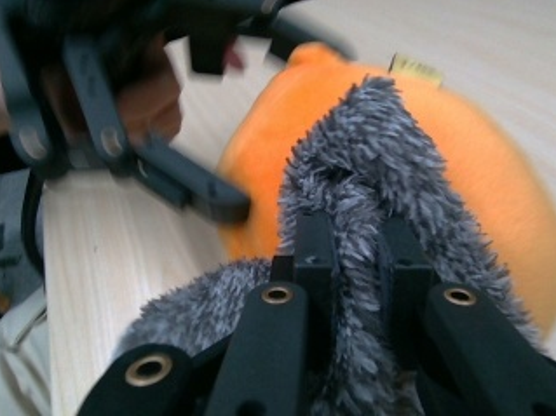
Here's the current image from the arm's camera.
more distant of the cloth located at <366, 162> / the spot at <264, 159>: spot at <264, 159>
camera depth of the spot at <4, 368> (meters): 0.294
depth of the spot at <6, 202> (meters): 1.491
